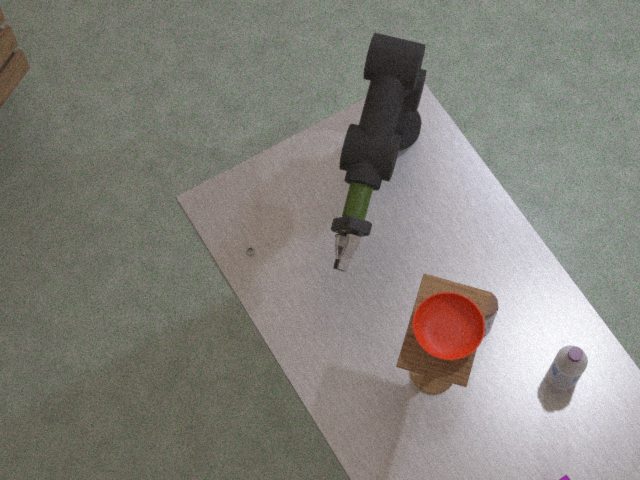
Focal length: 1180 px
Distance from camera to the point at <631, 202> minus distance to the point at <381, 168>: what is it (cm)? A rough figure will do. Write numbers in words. one hundred ten centimetres
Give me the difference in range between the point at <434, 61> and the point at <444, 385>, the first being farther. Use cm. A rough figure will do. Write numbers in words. one hundred fifteen centimetres
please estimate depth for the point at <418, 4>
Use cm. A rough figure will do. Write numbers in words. three hundred seventy-nine centimetres
